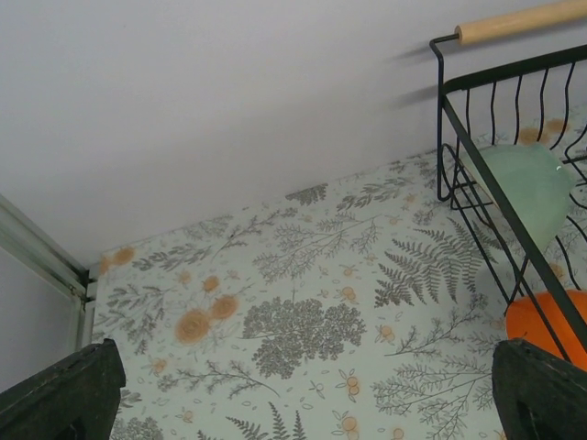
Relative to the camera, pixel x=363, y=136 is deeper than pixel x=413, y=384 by 13.2 cm.
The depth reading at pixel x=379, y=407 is 35.7 cm.
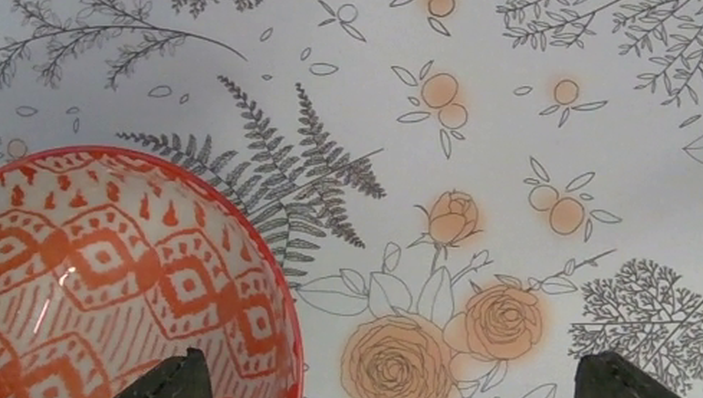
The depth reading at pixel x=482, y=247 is 21.5 cm.
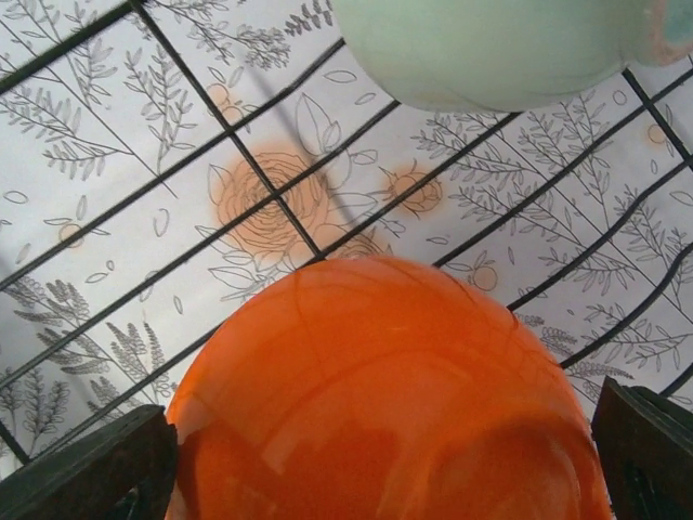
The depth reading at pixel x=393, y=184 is 18.6 cm.
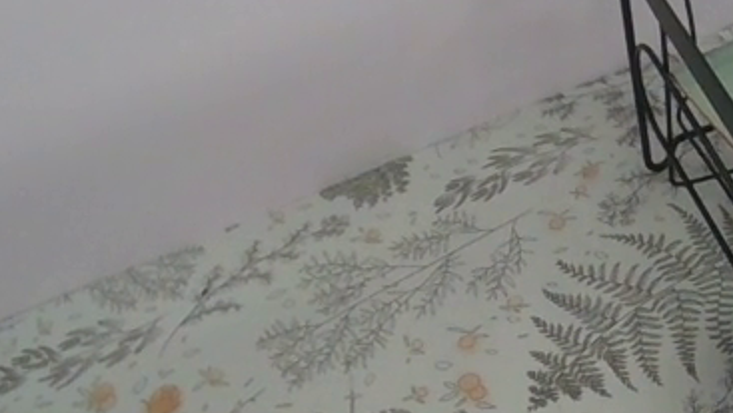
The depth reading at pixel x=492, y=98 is 53.1 cm.
